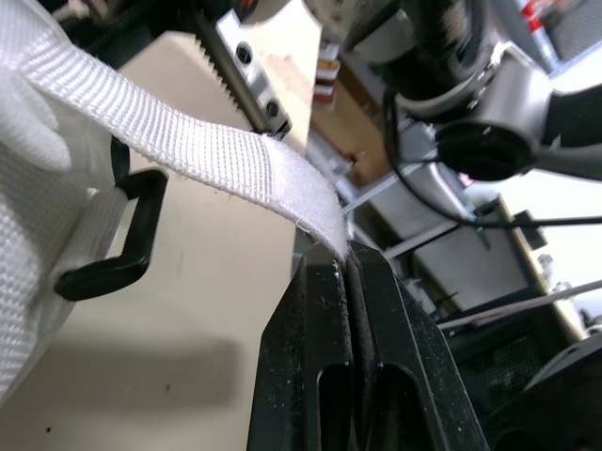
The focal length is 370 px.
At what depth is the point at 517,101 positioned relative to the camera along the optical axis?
0.214 m

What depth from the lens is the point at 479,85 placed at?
0.205 metres

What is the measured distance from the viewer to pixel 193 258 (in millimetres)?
145

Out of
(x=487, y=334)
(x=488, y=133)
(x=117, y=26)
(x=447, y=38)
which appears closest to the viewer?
(x=117, y=26)

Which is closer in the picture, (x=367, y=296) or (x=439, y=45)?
(x=367, y=296)

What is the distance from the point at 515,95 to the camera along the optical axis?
0.704ft

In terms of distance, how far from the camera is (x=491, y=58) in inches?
8.01

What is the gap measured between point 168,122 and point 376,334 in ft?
0.166

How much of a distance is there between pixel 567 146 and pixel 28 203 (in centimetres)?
26.9

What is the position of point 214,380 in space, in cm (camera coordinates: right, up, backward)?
(-3.0, -5.3, -12.5)

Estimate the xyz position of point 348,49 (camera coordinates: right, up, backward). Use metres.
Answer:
(0.023, 0.087, -0.182)

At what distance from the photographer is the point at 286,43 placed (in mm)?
358

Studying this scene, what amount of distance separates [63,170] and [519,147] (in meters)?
0.232

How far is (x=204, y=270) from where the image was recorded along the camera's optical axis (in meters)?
0.146

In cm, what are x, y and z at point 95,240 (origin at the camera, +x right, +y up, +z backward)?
(-4.3, -0.3, -7.7)

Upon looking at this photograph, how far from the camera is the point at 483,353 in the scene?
0.429 m

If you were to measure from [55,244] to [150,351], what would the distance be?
2.08 inches

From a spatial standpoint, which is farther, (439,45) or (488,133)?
(488,133)

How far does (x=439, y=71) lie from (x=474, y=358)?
14.70 inches

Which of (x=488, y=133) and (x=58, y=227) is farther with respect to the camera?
(x=488, y=133)

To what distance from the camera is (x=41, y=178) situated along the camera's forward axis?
2.63 inches

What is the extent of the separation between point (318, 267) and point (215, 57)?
7.4 centimetres

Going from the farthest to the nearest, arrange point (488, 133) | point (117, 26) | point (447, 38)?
point (488, 133), point (447, 38), point (117, 26)
